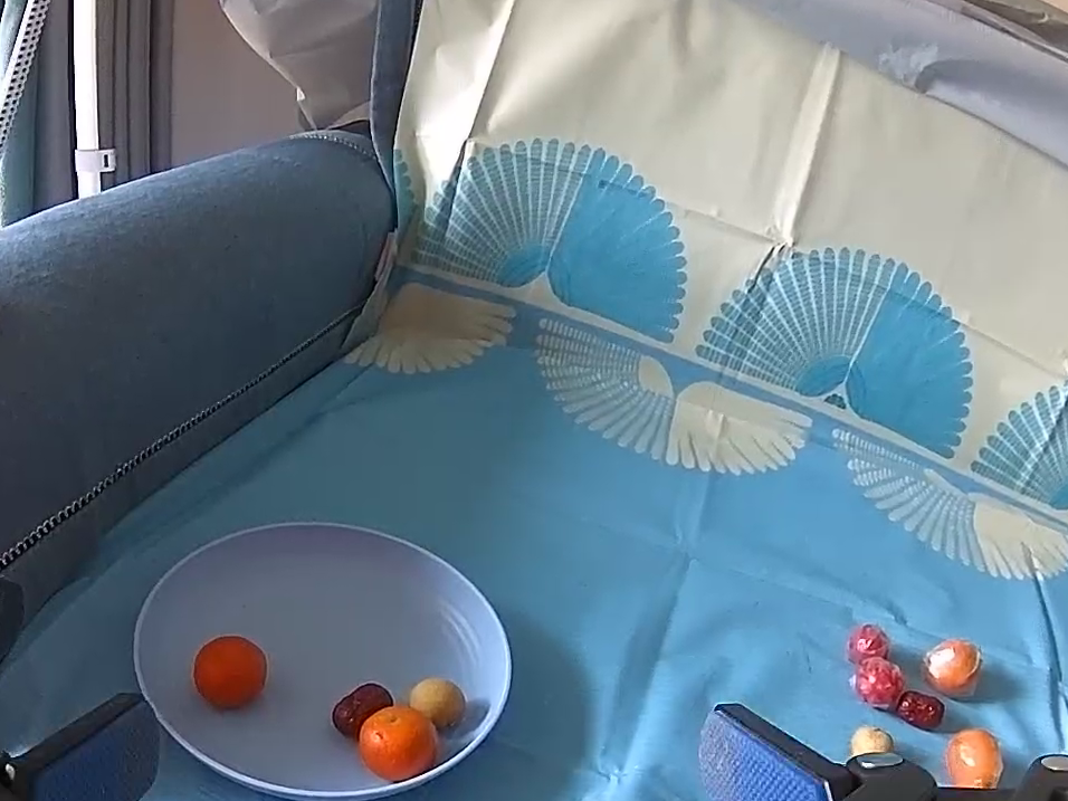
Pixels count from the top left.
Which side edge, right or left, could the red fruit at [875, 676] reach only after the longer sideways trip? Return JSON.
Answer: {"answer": "left"}
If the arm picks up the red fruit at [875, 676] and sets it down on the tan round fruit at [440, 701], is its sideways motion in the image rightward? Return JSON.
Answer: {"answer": "no"}
